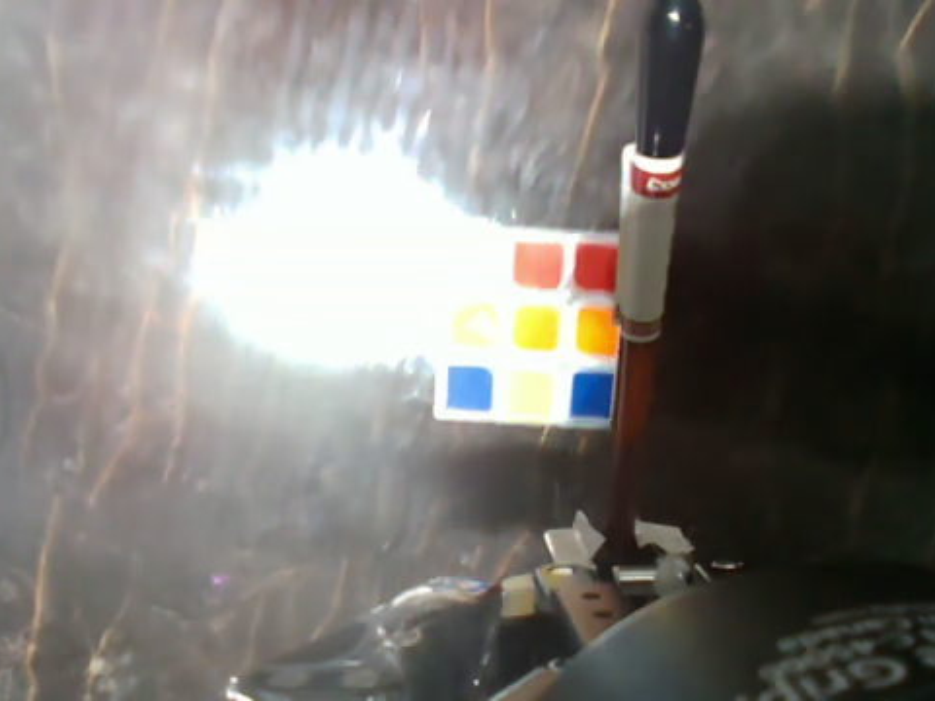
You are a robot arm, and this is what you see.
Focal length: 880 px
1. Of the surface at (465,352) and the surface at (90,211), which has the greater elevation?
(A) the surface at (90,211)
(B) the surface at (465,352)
(B)
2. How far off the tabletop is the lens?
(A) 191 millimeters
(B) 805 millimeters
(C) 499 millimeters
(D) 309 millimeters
(D)
